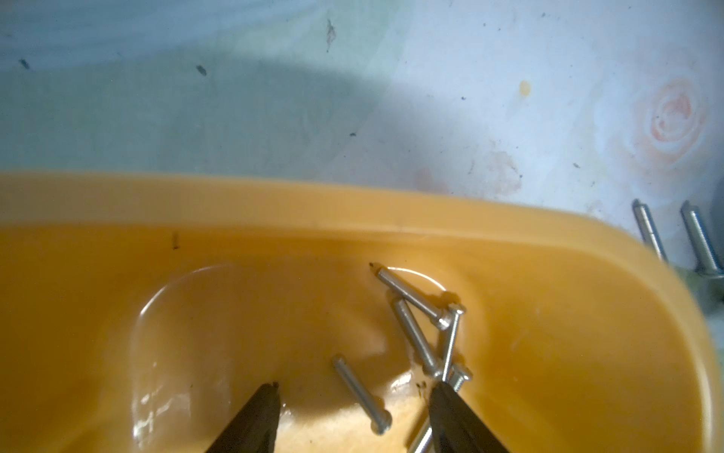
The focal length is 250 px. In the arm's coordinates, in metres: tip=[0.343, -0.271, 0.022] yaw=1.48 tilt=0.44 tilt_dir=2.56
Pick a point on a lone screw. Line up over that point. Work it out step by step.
Lone screw: at (362, 394)
Where the gripper would land: (352, 380)
Offset right in the image ~ 0.005 m
Offset up in the image ~ -0.006 m
Image right, in the arm's axes = (cos(yaw), sin(yaw)) = (cos(1.48), sin(1.48)) = (0.091, 0.996)
Image up, in the arm's axes = (-sin(yaw), cos(yaw)) = (-0.996, 0.091)
Move = offset right * image right + offset up * image up = 0.005 * (0.091, 0.996) + (-0.006) * (-0.996, 0.091) = (0.006, 0.004) m
Goal = tip + move = (0.343, -0.271) + (0.006, 0.004) = (0.349, -0.267) m
Distance to move = sqrt(0.006**2 + 0.004**2) = 0.007 m
Lined up before the move (within 0.02 m)? 0.007 < 0.02, so yes
